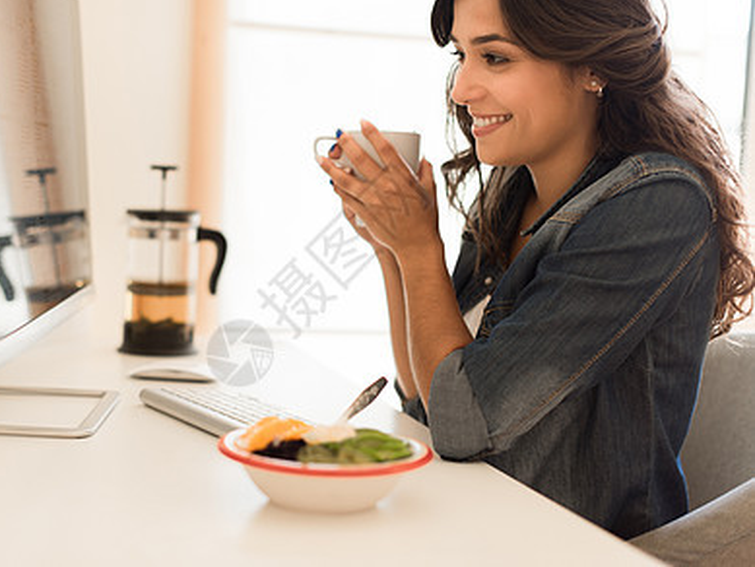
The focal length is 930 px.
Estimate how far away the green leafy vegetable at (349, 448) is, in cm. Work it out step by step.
Endpoints: (298, 450), (412, 445)
Actual size ≈ 9.3 cm
Apparent size = sqrt((412 - 298)^2 + (450 - 445)^2) = 114 px
Distance = focal length * actual size / apparent size = 930 * 9.3 / 114 = 75.9 cm
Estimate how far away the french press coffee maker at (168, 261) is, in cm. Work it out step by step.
Endpoints: (172, 164), (164, 357)
Actual size ≈ 35.1 cm
Apparent size = sqrt((172 - 164)^2 + (357 - 164)^2) = 193 px
Distance = focal length * actual size / apparent size = 930 * 35.1 / 193 = 169.1 cm
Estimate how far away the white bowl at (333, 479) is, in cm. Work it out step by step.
Endpoints: (217, 448), (433, 459)
Actual size ≈ 17.3 cm
Apparent size = sqrt((433 - 217)^2 + (459 - 448)^2) = 216 px
Distance = focal length * actual size / apparent size = 930 * 17.3 / 216 = 74.5 cm
